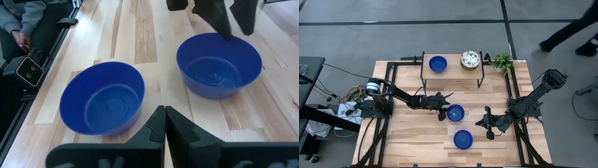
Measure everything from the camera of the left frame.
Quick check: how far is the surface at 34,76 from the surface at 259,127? 37.9cm
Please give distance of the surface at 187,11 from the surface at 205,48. I get 17.8cm.
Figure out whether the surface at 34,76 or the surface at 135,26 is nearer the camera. The surface at 34,76 sits closer.
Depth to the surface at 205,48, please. I'd estimate 27.5cm.
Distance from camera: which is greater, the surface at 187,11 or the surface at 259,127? That would be the surface at 187,11.
